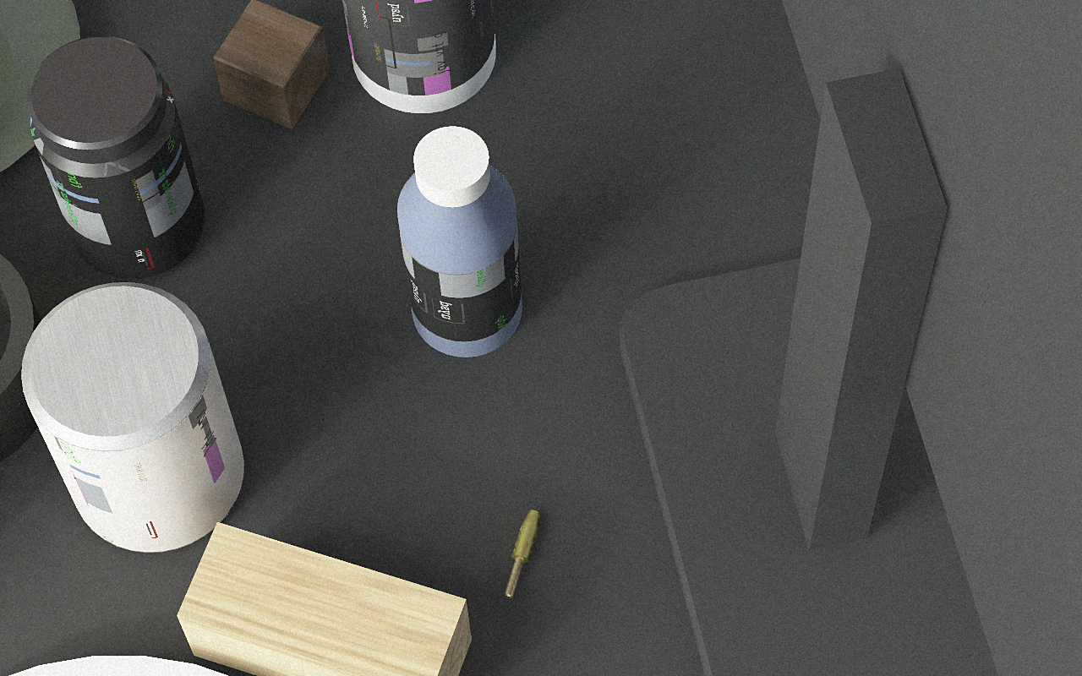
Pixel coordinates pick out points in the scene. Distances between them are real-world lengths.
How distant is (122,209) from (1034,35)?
49.1cm

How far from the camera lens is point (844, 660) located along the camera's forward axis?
999 millimetres

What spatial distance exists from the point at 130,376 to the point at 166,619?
125 mm

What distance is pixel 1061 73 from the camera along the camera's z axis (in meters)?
0.645

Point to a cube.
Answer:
(272,63)

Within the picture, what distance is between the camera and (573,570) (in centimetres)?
103.0

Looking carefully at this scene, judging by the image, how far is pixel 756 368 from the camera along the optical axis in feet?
3.481

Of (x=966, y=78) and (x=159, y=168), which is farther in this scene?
(x=159, y=168)

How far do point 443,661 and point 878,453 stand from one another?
0.189 metres

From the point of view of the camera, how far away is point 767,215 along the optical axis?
110.8cm

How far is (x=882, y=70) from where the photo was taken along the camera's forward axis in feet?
2.756

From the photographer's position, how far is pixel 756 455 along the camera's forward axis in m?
1.042

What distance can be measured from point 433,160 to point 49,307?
21.9cm

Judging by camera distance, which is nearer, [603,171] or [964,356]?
[964,356]

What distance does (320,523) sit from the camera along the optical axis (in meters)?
1.043

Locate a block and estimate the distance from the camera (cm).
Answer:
[316, 614], 97.5 cm

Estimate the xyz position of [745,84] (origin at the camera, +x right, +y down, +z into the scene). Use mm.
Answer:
(95, -118, 1141)

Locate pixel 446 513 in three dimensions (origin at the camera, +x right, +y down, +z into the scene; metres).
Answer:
(-0.040, 0.075, 1.044)

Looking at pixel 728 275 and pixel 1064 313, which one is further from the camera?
pixel 728 275
